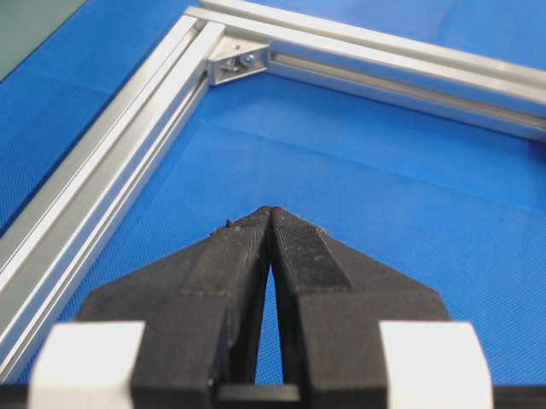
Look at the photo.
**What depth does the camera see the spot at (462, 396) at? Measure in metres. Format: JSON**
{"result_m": 0.060}

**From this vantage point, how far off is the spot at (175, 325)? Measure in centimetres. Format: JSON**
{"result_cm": 6.9}

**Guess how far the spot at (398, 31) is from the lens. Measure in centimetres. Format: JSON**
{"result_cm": 38.2}

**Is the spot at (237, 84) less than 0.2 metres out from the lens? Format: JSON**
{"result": false}

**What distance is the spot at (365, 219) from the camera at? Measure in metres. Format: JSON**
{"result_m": 0.276}

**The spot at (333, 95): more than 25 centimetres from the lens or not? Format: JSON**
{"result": true}

